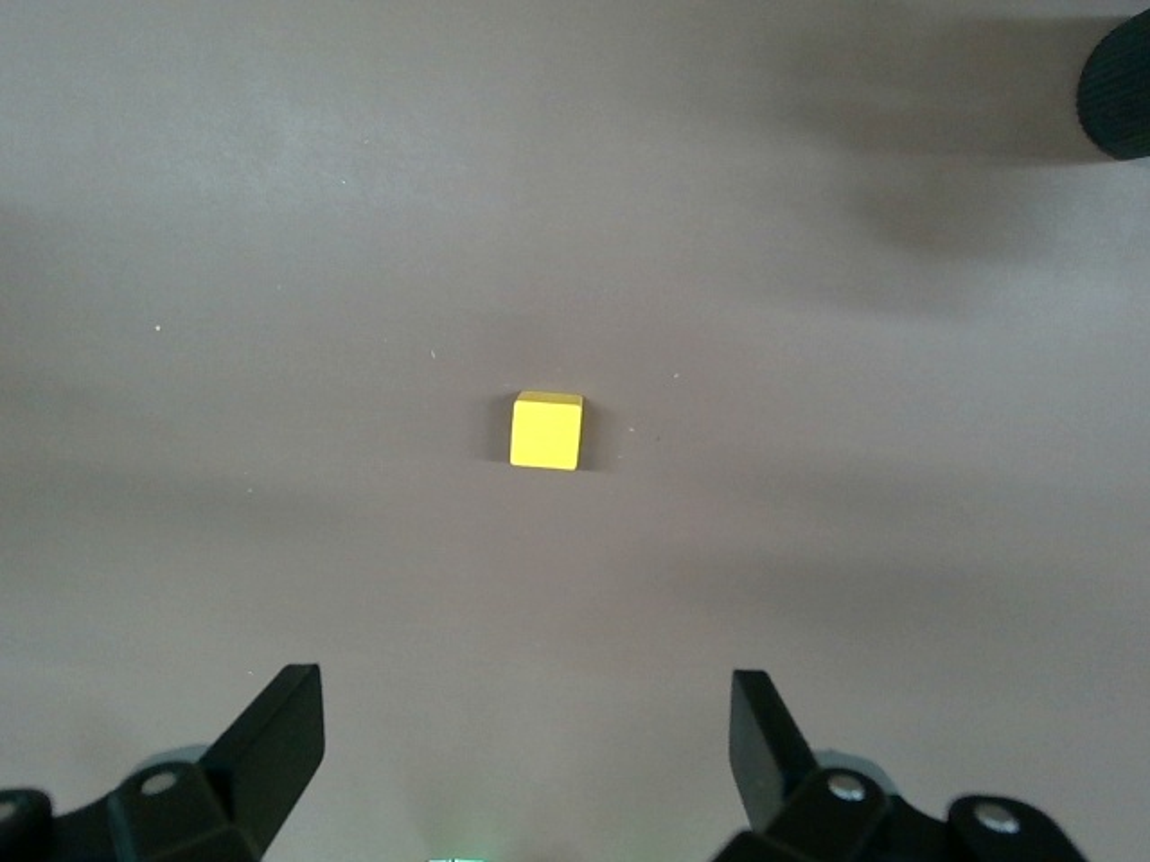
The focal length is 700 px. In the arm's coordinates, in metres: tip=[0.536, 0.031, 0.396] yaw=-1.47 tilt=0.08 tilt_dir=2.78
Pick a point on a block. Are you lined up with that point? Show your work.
Block: pixel (547, 431)
Going straight down, the gripper lands at: (576, 426)
Gap right in the image ≈ -0.021 m
Gap up in the image ≈ -0.004 m
Image right, in the arm's axes = (cos(yaw), sin(yaw)) = (cos(-1.47), sin(-1.47)) = (0.101, -0.995)
Image up, in the arm's axes = (-sin(yaw), cos(yaw)) = (0.995, 0.101)
Move = gap right * image right + gap up * image up = -0.021 * (0.101, -0.995) + (-0.004) * (0.995, 0.101) = (-0.006, 0.020) m
New position = tip + move = (0.536, 0.031) + (-0.006, 0.020) = (0.530, 0.051) m
Length of the move = sqrt((-0.006)^2 + 0.020^2) = 0.021 m
Lined up (within 0.02 m)? 0.021 >= 0.02, so no
